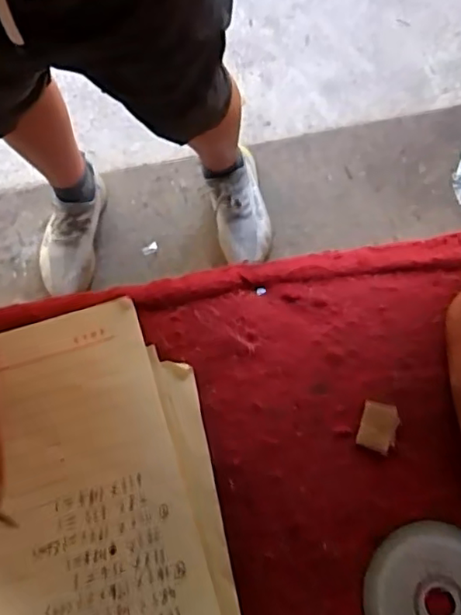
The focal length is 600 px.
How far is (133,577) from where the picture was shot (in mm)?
312

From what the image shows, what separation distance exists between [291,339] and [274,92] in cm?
114.5

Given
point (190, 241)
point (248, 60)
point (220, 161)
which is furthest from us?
point (248, 60)

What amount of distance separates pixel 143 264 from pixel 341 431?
0.945m

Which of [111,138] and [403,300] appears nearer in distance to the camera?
[403,300]

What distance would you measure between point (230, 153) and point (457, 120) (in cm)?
60.4

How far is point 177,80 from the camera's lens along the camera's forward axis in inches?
27.41

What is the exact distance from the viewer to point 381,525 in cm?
32.5

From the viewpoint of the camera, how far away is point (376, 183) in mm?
1318

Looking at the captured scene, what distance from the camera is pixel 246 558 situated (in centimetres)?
32.0

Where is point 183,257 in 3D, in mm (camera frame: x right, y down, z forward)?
(-100, -106, 1257)

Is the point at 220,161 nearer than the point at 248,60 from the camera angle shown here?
Yes

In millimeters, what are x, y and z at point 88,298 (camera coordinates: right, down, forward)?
(-86, -5, 358)

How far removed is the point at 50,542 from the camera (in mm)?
315

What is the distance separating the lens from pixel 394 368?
14.06 inches

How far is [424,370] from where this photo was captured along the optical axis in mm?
359

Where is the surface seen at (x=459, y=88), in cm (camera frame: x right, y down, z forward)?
(53.7, -51.5, 141.0)

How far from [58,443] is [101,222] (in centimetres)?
97.6

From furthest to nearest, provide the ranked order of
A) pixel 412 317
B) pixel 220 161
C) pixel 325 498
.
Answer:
pixel 220 161, pixel 412 317, pixel 325 498

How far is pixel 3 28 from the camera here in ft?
1.882

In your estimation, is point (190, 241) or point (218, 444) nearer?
point (218, 444)

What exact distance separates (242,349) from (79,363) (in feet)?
0.312

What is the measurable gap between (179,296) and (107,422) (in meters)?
0.085
